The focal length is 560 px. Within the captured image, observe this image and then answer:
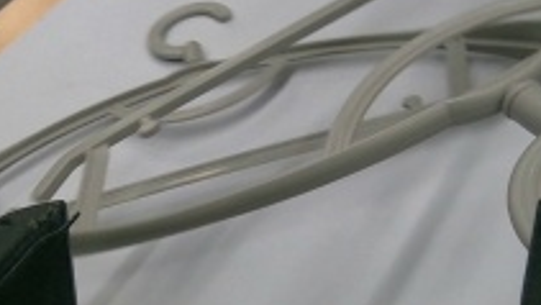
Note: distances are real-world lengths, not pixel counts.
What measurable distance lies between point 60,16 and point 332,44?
24.5 centimetres

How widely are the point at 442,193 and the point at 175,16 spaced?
0.804 ft

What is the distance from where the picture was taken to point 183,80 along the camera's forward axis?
36.5 cm

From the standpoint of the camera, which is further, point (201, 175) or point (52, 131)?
point (52, 131)

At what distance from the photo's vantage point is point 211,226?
11.51 inches

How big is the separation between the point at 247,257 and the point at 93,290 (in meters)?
0.08

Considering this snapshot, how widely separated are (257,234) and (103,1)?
28.1 cm

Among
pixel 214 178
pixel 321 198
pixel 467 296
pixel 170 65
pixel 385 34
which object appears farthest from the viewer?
pixel 170 65

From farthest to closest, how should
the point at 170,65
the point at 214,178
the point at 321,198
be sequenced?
the point at 170,65
the point at 214,178
the point at 321,198

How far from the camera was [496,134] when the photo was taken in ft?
0.97

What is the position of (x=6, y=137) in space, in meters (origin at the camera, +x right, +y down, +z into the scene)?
(-0.184, -0.011, 0.378)

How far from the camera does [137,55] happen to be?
40.8 cm

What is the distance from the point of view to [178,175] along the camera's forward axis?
1.017ft

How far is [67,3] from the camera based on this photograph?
0.48 metres

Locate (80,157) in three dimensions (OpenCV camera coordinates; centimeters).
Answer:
(-11.7, 0.3, 33.7)

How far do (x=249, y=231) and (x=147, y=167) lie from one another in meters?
0.08

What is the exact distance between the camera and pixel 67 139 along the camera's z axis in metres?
0.36

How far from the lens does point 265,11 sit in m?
0.41

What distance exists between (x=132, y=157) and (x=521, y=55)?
23.1 centimetres

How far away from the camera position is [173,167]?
32.8 centimetres

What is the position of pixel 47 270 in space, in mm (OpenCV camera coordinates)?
(-35, 19, 85)

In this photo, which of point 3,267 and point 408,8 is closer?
point 3,267

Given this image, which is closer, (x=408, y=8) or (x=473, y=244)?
(x=473, y=244)
